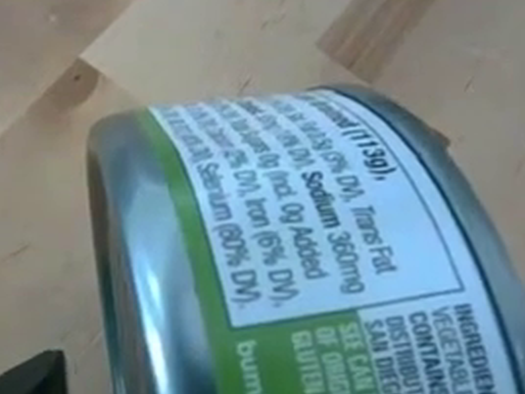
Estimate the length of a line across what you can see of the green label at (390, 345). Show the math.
True size ≈ 2.5 cm
Edges: (219, 384), (494, 322)
Apparent size = √((494 - 219)² + (384 - 322)²) = 282 px
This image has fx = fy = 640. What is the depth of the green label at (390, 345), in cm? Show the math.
Distance from the camera = focal length · true size / apparent size = 640 · 2.5 / 282 = 5.7 cm
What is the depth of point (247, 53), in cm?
16.4
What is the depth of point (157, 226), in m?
0.060
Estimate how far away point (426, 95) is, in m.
0.169
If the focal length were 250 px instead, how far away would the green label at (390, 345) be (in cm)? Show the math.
Distance from the camera = focal length · true size / apparent size = 250 · 2.5 / 282 = 2.2 cm
